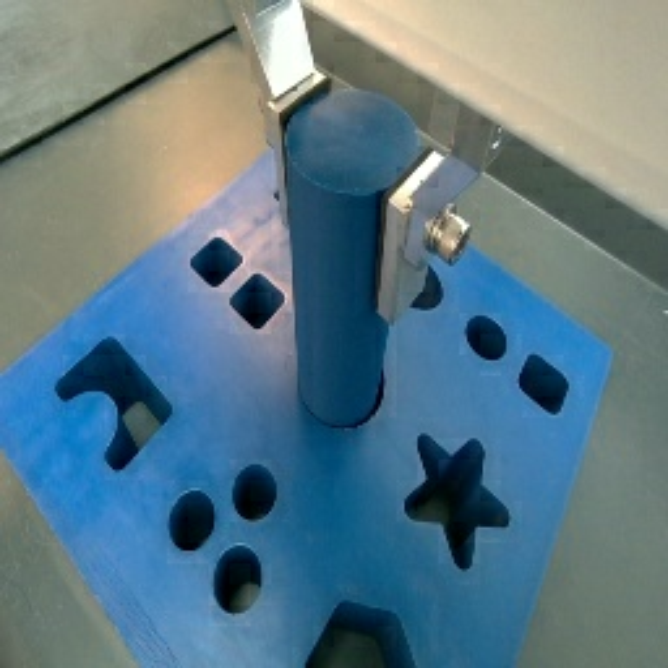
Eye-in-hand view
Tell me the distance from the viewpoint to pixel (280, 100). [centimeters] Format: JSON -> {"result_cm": 12.0}
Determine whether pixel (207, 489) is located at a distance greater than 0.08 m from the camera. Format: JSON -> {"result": true}
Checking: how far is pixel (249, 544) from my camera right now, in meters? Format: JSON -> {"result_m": 0.164}
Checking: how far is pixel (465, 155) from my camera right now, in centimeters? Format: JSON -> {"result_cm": 10.3}
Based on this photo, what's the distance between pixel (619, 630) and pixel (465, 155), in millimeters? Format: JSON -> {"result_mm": 215}
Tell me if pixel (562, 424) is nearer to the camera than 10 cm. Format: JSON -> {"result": false}
